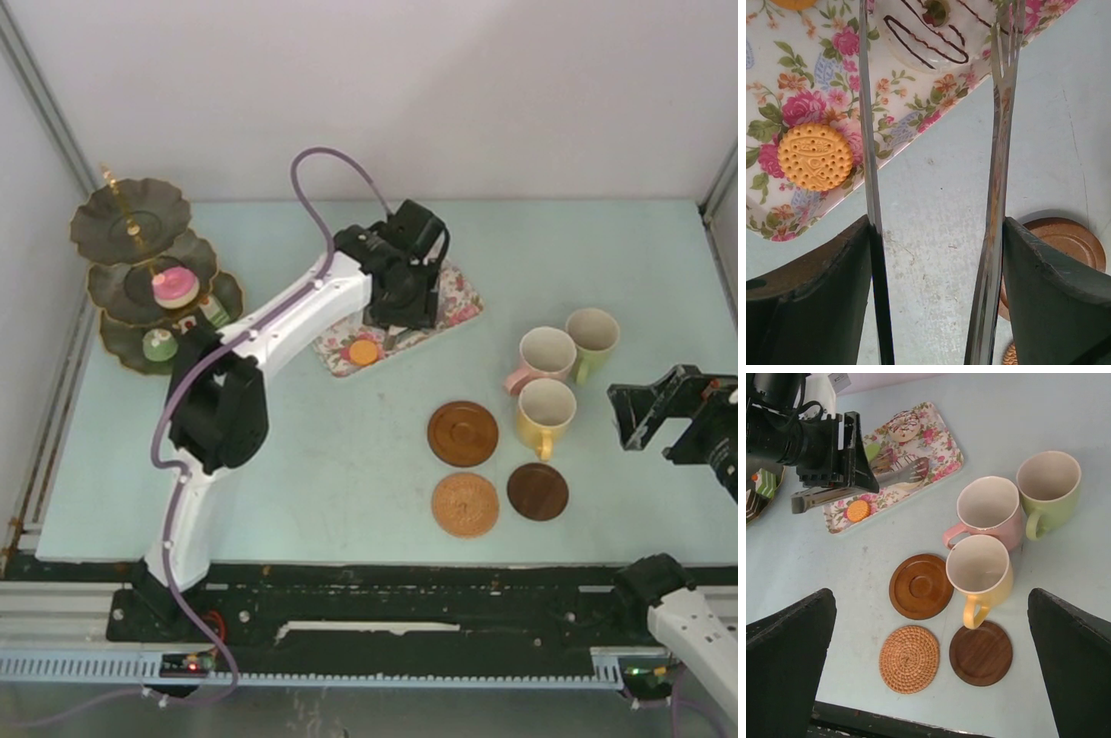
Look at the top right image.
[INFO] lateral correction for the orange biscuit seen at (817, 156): Left.
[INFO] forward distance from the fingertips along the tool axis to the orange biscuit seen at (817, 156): 0.072 m.
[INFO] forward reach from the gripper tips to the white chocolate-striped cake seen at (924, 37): 0.099 m.
